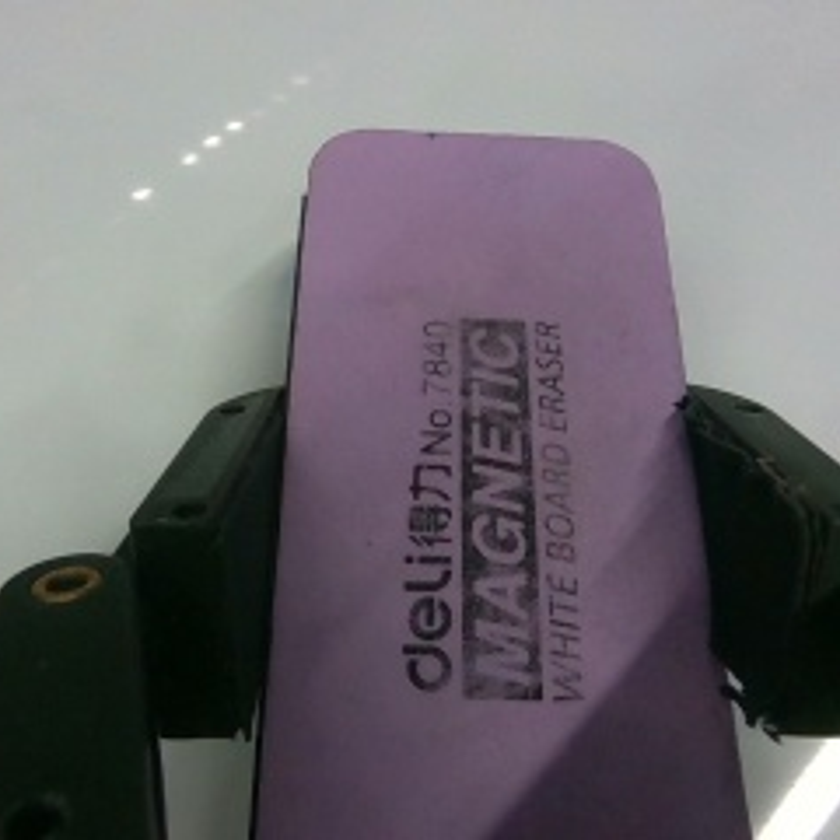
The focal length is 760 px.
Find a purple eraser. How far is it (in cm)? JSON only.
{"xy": [495, 705], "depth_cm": 7.4}
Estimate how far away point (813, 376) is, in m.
0.128
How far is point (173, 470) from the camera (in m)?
0.075
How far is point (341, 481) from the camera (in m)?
0.082
